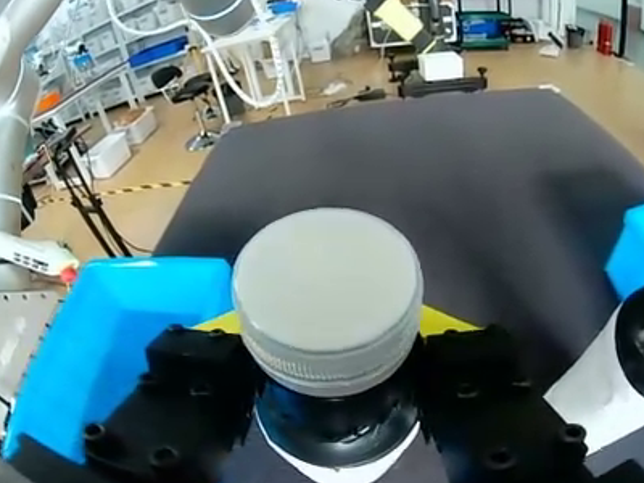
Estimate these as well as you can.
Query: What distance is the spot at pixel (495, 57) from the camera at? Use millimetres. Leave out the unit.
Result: 2781
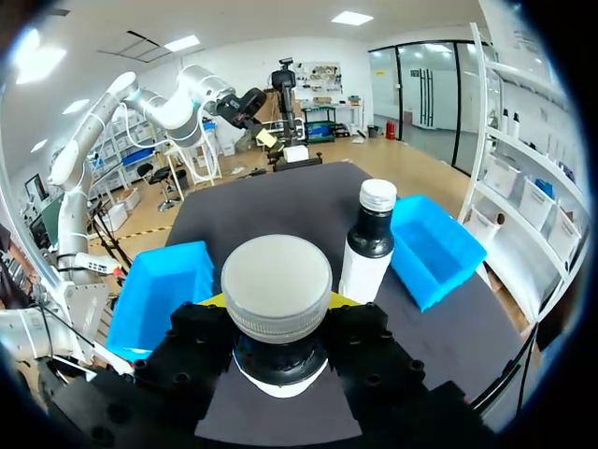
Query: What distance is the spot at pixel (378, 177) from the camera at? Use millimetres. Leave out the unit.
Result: 2351
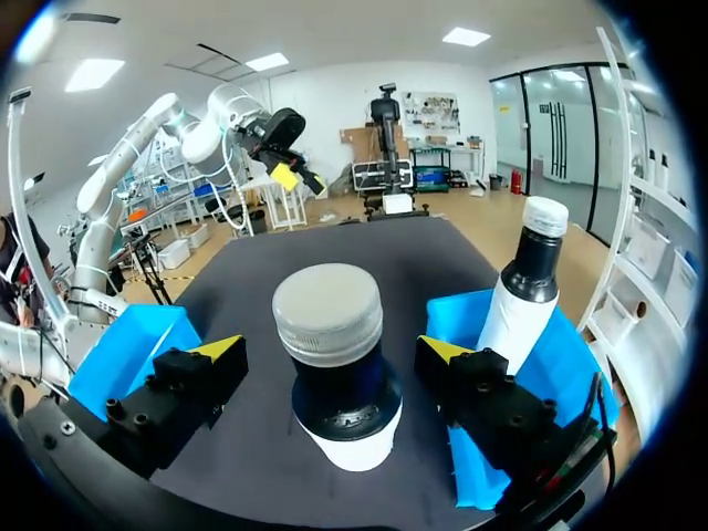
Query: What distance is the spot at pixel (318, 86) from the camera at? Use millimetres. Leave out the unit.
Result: 3316
